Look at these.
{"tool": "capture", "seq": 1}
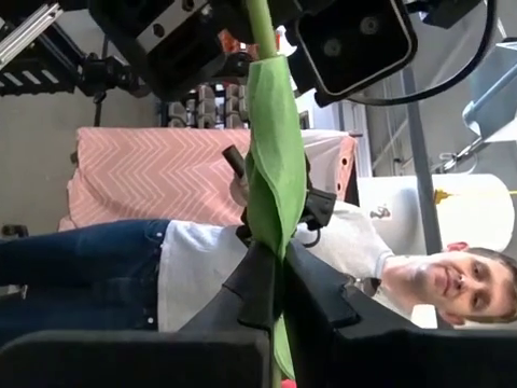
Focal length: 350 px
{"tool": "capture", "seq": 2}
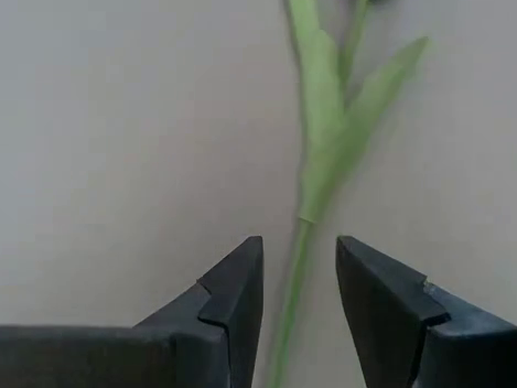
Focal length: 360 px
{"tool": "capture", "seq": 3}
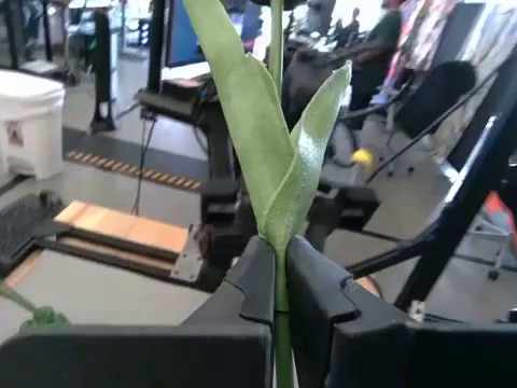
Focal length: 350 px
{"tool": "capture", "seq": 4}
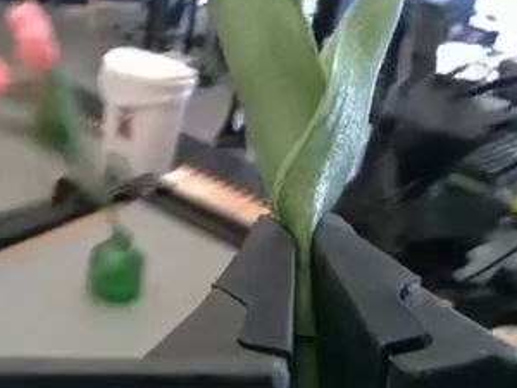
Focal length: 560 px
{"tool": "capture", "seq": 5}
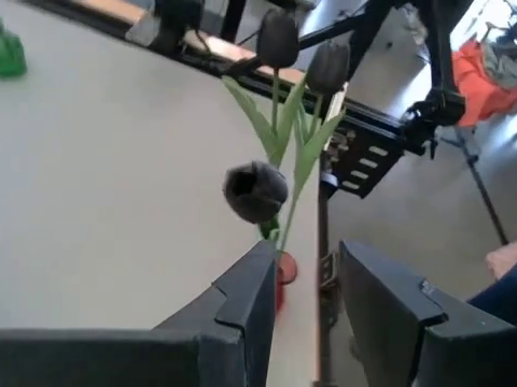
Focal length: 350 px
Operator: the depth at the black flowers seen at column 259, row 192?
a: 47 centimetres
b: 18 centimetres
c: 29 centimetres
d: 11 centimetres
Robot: b: 18 centimetres
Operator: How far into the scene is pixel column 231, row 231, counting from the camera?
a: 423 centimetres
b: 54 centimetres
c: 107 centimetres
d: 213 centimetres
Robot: b: 54 centimetres
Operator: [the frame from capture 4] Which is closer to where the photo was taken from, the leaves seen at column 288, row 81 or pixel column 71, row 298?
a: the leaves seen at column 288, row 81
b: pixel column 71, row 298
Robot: a: the leaves seen at column 288, row 81
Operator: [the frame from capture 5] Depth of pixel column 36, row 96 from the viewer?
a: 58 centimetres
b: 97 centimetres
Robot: a: 58 centimetres
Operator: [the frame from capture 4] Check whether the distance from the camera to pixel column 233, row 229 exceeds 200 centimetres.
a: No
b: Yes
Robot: a: No
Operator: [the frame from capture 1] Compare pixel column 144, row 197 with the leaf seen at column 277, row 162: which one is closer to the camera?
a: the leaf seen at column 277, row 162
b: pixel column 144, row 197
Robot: a: the leaf seen at column 277, row 162
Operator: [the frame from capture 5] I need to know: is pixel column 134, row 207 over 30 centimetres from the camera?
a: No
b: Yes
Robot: b: Yes
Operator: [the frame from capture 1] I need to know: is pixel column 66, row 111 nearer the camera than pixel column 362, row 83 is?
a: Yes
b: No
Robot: b: No
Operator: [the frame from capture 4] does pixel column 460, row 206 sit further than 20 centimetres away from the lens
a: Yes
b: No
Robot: a: Yes
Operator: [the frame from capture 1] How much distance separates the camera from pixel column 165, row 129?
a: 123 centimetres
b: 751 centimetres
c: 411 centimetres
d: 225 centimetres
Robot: d: 225 centimetres
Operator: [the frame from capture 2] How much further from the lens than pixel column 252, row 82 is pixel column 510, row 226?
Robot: 3 centimetres
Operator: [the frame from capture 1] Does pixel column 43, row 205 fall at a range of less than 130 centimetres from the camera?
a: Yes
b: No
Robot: b: No
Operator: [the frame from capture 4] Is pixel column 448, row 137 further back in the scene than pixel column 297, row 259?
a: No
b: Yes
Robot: b: Yes
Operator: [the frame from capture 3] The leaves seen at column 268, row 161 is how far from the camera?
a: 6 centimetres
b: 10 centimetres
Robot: b: 10 centimetres
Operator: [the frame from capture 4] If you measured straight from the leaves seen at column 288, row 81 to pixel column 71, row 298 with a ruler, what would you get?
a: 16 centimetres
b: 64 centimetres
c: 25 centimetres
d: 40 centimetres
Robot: b: 64 centimetres
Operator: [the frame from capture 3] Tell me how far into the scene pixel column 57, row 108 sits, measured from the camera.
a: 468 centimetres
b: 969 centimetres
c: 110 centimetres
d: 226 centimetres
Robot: d: 226 centimetres
